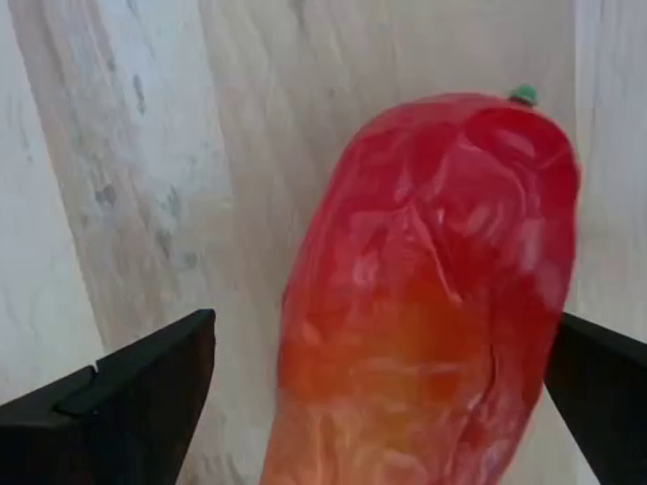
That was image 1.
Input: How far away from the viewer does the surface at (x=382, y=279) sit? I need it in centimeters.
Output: 8.3
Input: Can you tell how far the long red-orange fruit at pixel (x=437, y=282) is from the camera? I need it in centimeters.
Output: 8.1
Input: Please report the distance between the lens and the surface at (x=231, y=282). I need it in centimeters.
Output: 12.8
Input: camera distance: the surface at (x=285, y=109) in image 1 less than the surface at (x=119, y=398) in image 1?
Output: No
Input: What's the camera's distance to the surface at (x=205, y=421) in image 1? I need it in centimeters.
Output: 13.9
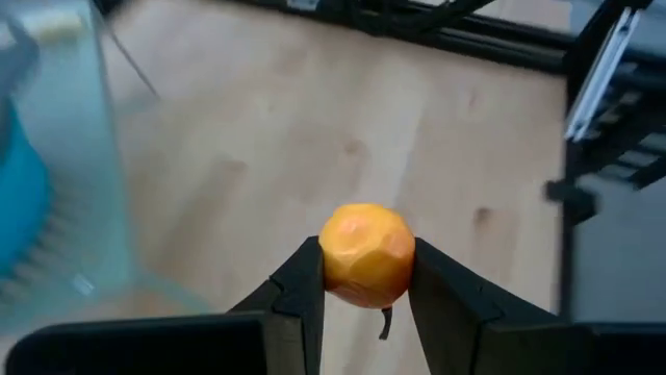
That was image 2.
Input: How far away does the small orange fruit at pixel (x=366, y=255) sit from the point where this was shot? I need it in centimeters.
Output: 9.1
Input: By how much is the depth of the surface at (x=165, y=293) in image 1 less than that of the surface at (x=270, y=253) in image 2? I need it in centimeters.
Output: 24.2
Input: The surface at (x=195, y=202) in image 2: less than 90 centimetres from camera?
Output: Yes
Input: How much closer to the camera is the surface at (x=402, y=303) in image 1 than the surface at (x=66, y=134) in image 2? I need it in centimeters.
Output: 17.6
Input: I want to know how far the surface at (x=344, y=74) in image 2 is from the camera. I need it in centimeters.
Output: 49.2
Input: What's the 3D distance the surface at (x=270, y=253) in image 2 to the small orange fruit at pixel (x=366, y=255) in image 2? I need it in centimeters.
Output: 29.5
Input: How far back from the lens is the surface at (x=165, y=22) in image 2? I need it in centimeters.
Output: 54.2
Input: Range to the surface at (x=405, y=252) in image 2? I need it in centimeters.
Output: 9.4
